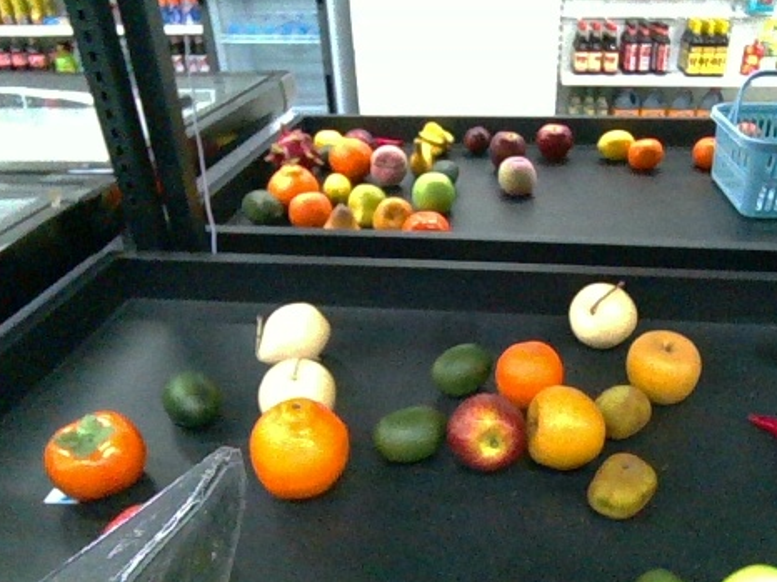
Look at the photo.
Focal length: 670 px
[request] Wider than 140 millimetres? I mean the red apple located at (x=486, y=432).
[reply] no
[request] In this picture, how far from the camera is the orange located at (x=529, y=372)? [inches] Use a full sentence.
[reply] Relative to the camera, the orange located at (x=529, y=372) sits at a depth of 29.1 inches.
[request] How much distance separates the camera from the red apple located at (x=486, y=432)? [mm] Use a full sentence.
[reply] The distance from the camera to the red apple located at (x=486, y=432) is 660 millimetres.
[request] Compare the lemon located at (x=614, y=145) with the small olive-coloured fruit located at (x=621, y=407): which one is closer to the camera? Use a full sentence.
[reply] Between the lemon located at (x=614, y=145) and the small olive-coloured fruit located at (x=621, y=407), the lens is nearest to the small olive-coloured fruit.
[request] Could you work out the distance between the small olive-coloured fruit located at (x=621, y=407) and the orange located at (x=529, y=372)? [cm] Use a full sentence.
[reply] The straight-line distance between the small olive-coloured fruit located at (x=621, y=407) and the orange located at (x=529, y=372) is 10.7 centimetres.
